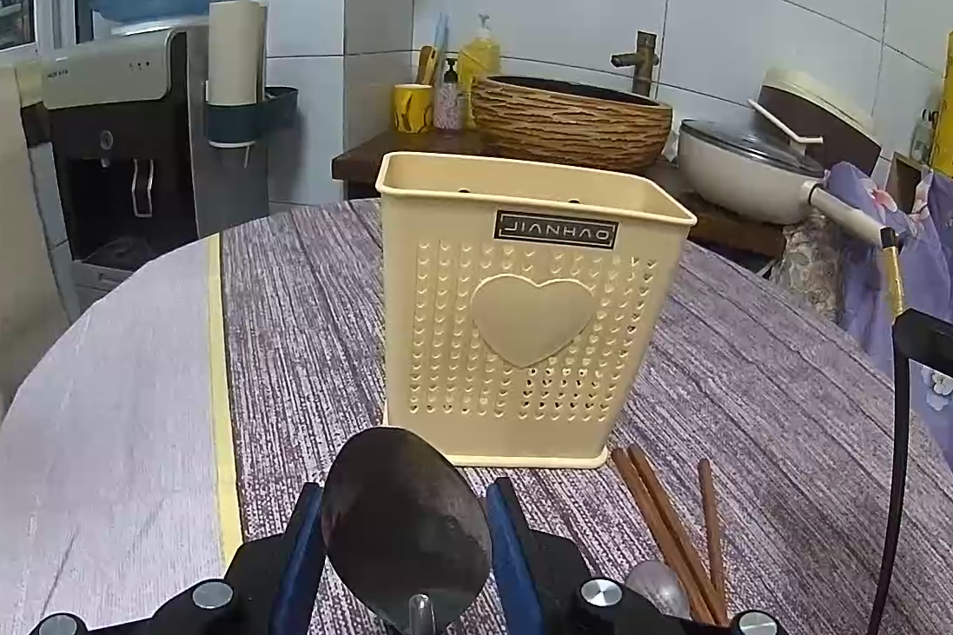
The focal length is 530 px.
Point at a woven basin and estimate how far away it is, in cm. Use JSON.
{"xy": [546, 121], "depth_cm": 76.2}
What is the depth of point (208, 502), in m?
0.257
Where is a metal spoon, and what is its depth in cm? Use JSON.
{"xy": [407, 536], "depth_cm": 10.6}
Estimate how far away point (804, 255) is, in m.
0.692
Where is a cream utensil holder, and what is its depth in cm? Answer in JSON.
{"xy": [527, 278], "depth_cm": 22.2}
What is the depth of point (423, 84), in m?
1.094
